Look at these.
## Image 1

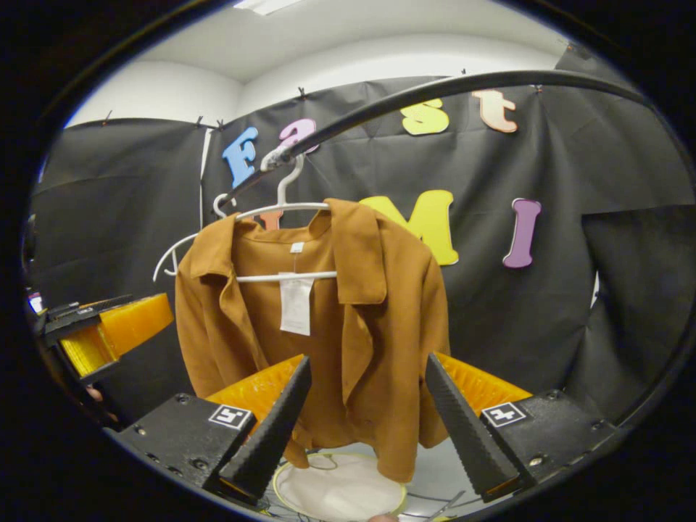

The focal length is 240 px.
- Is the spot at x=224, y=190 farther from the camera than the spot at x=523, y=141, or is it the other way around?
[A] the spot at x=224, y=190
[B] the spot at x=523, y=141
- [A]
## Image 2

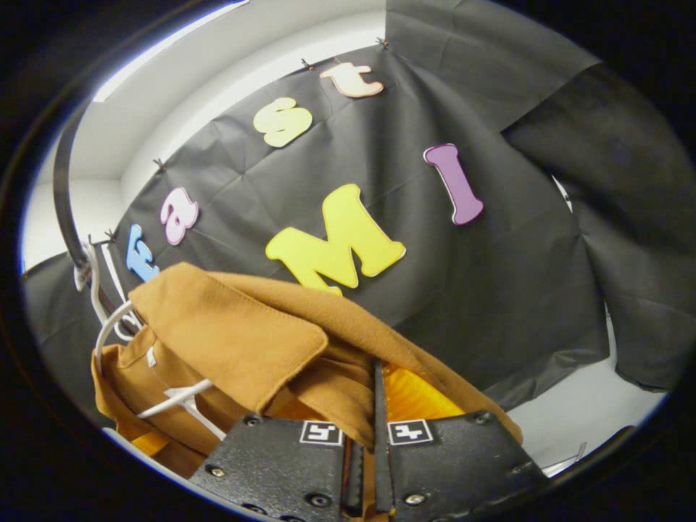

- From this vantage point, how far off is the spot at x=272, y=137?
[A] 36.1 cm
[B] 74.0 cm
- [B]
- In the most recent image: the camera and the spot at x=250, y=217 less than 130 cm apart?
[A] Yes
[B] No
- [A]
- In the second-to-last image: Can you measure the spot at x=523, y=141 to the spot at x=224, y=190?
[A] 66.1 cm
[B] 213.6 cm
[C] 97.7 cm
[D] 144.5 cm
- [D]
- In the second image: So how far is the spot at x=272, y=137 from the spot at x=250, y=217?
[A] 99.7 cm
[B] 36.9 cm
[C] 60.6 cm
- [B]
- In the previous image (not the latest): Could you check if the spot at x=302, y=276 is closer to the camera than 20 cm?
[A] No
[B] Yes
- [A]
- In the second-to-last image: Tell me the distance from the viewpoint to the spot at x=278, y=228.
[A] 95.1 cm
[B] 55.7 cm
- [A]
